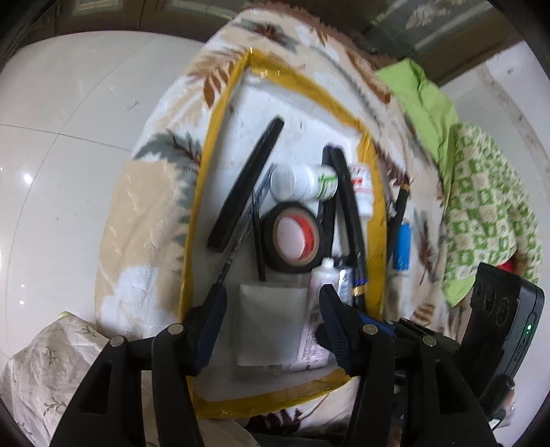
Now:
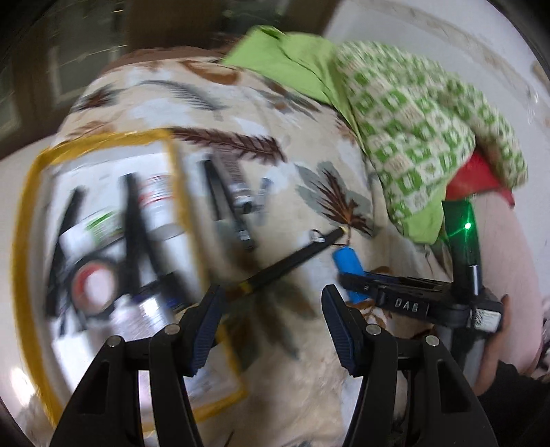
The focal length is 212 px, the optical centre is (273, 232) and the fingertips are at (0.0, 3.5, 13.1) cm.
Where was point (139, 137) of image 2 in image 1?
[345, 115]
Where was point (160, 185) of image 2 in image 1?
[368, 178]
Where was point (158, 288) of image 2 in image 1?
[351, 264]
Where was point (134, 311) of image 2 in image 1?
[335, 278]
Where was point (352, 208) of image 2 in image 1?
[428, 255]
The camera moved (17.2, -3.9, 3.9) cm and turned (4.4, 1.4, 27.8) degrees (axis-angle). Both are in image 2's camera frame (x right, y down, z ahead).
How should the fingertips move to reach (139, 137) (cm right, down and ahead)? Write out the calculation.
Match in image 1: (345, 115)
Lens distortion: too large to triangulate
Estimated depth ≈ 19.8 cm
Right of the camera ≈ -16.0 cm
Down from the camera ≈ -11.4 cm
From the fingertips = (right, down, depth) - fingertips = (-16.0, -11.4, 19.8) - (0.0, 3.5, 13.1) = (-16.0, -14.9, 6.7) cm
Between the fingers? no
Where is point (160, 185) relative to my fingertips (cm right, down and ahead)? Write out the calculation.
Match in image 1: (368, 178)
Lens distortion: too large to triangulate
Estimated depth ≈ 17.9 cm
Right of the camera ≈ -10.8 cm
Down from the camera ≈ -4.4 cm
From the fingertips = (right, down, depth) - fingertips = (-10.8, -4.4, 17.9) - (0.0, 3.5, 13.1) = (-10.8, -7.9, 4.8) cm
Between the fingers? no
